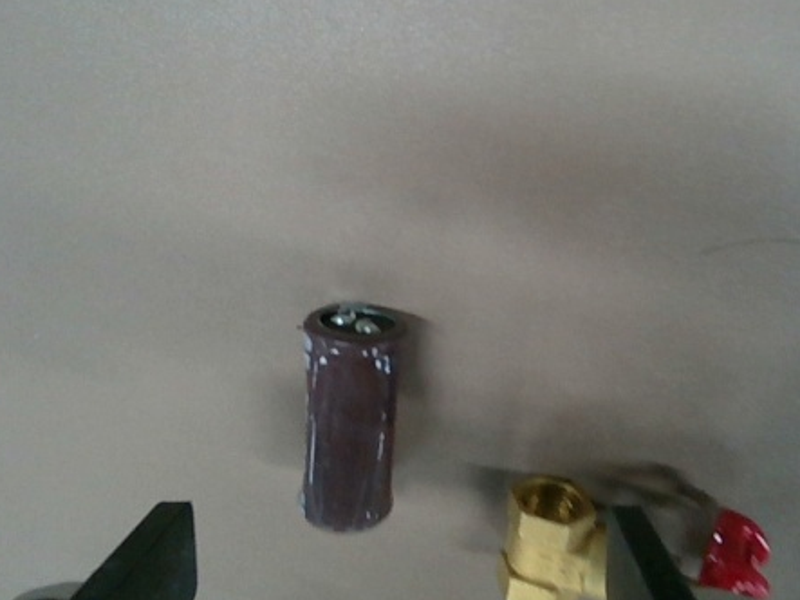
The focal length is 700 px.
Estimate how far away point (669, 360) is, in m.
0.210
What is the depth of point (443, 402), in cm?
22.1
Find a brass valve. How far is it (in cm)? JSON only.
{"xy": [553, 564], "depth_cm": 20.7}
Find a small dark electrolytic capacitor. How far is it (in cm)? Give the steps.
Pixel: (353, 338)
Endpoints: (352, 530), (355, 304)
Apparent size = √((355 - 352)² + (530 - 304)²) = 226 px
True size ≈ 6.6 cm
Distance = focal length × true size / apparent size = 700 × 6.6 / 226 = 20.4 cm
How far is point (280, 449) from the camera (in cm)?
23.1
